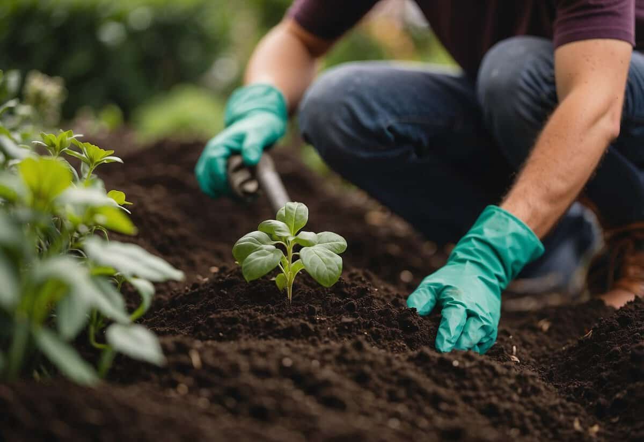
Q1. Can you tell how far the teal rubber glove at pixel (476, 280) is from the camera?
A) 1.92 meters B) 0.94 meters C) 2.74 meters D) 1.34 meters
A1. D

